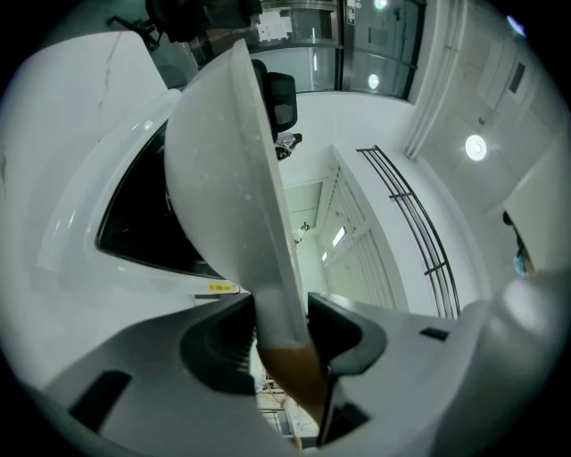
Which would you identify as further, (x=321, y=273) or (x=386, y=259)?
(x=321, y=273)

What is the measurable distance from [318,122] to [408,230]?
8.622ft

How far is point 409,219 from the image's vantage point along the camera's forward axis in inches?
75.13

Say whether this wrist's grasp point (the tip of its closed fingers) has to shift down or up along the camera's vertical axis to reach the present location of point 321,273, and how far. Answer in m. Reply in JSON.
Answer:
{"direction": "down", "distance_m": 2.107}

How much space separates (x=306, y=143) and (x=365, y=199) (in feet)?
5.629

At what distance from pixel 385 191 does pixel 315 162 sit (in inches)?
68.81

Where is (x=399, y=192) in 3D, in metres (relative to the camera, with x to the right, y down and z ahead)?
(2.298, -0.692, 2.144)

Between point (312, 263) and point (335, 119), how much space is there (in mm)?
5577

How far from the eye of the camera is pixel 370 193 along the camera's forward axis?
2.026 meters

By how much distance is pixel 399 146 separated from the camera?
2.700m

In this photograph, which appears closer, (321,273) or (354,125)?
(354,125)

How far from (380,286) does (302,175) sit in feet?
10.331

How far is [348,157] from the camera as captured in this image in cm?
244.7

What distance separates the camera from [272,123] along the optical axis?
0.708m

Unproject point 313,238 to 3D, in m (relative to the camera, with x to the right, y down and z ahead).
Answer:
(1.508, 0.581, 6.614)

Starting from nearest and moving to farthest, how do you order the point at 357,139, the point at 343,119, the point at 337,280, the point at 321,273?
the point at 343,119, the point at 357,139, the point at 337,280, the point at 321,273

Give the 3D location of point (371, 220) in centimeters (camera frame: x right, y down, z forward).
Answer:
(148.4, -10.6, 203.0)

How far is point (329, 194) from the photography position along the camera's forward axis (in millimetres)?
4158

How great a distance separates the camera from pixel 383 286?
83.00 inches

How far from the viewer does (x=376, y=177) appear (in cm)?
236.9

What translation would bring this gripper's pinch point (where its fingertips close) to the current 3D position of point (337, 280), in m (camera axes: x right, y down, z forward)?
(2.083, 2.015, 4.673)

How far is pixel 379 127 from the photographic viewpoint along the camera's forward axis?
2278 mm

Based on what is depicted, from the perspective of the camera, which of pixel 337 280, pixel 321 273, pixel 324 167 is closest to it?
pixel 324 167

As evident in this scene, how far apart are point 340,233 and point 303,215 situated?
228.2 centimetres

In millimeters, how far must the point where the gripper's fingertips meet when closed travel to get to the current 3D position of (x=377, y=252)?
2819

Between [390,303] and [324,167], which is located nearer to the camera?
[390,303]
